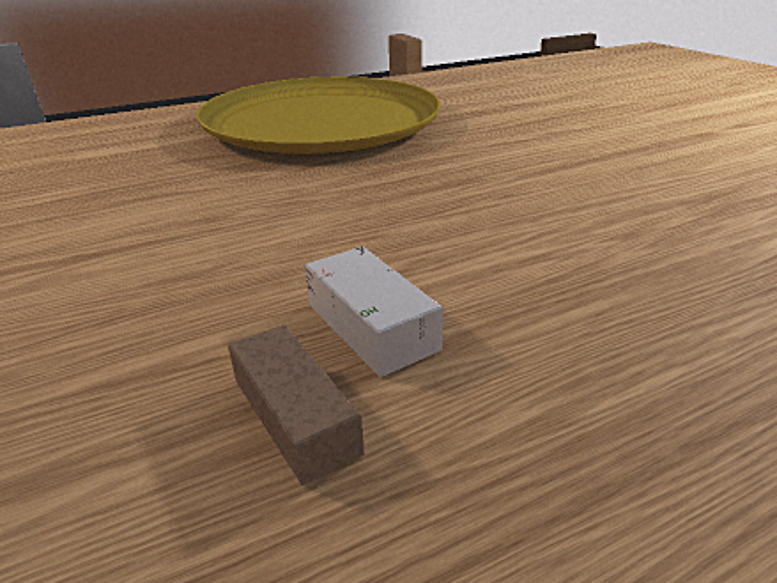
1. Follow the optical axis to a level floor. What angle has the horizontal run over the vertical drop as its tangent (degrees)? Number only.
58
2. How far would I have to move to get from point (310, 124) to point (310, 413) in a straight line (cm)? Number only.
38.6
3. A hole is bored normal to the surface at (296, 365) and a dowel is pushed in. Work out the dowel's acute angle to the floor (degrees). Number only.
90
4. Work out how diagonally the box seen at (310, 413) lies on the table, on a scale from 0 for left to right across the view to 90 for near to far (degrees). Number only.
58
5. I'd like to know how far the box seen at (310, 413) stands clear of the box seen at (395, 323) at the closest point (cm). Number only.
2.6
